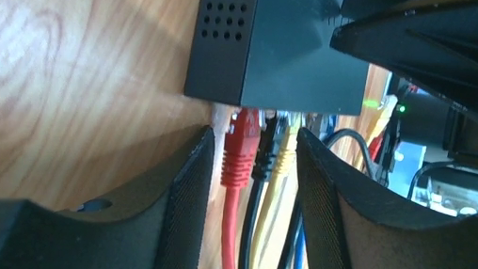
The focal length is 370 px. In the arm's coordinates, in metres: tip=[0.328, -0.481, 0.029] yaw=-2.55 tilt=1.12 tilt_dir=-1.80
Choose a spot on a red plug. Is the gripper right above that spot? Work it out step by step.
Red plug: at (242, 140)
Spot straight below the gripper: (250, 134)
Gap right in the image ≈ -0.006 m
Gap up in the image ≈ -0.001 m
Image right, in the arm's axes = (cos(yaw), sin(yaw)) = (cos(-2.55), sin(-2.55)) = (-0.830, -0.558)
Image up, in the arm's axes = (-sin(yaw), cos(yaw)) = (0.558, -0.830)
Move = gap right × image right + gap up × image up = -0.006 × (-0.830, -0.558) + (-0.001) × (0.558, -0.830) = (0.004, 0.004) m
New position = tip + move = (0.328, -0.481) + (0.004, 0.004) = (0.332, -0.477) m
Distance to move = √(0.004² + 0.004²) = 0.006 m
Lined up (within 0.02 m)? 0.006 < 0.02, so yes
